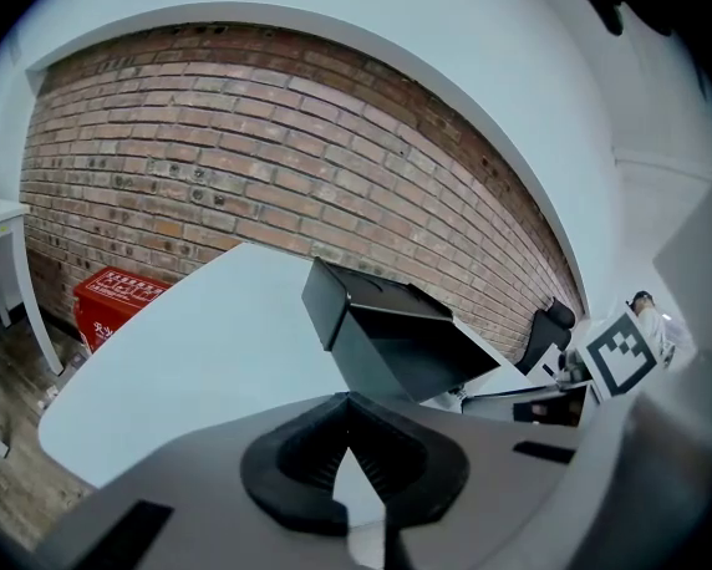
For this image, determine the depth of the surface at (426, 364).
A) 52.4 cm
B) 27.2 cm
B

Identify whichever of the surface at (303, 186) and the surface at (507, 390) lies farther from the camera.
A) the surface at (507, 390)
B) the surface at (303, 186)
B

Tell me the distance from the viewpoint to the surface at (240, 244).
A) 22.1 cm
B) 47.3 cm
B

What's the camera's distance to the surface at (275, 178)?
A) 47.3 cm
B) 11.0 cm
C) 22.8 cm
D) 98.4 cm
A

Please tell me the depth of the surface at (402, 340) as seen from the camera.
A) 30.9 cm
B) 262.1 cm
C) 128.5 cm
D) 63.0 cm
A

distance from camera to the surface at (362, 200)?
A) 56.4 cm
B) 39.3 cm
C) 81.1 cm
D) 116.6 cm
A

